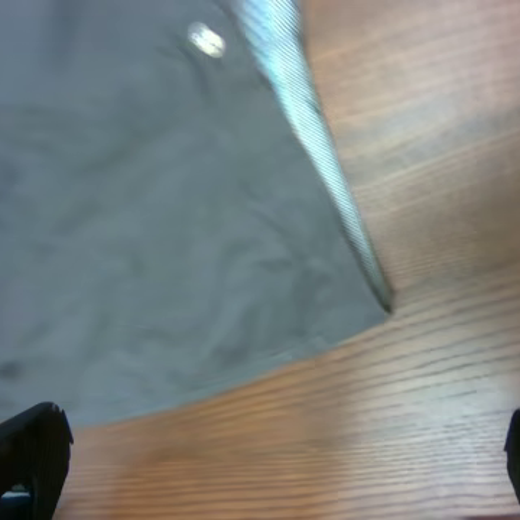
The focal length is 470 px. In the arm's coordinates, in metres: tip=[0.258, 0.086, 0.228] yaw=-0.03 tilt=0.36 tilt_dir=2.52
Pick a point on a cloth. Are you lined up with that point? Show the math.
Cloth: at (100, 239)
Where the gripper would land: (395, 233)
Offset right in the picture ≈ -0.243 m
Offset up in the picture ≈ -0.019 m
Picture right, in the arm's axes = (cos(yaw), sin(yaw)) = (cos(-0.03), sin(-0.03)) = (1.000, -0.030)
Picture up, in the arm's axes = (-sin(yaw), cos(yaw)) = (0.030, 1.000)
Move = offset right × picture right + offset up × picture up = -0.243 × (1.000, -0.030) + (-0.019) × (0.030, 1.000) = (-0.244, -0.012) m
New position = tip + move = (0.258, 0.086) + (-0.244, -0.012) = (0.014, 0.074) m
Distance to move = √((-0.244)² + (-0.012)²) = 0.244 m
Lined up (within 0.02 m)? 0.244 ≥ 0.02, so no
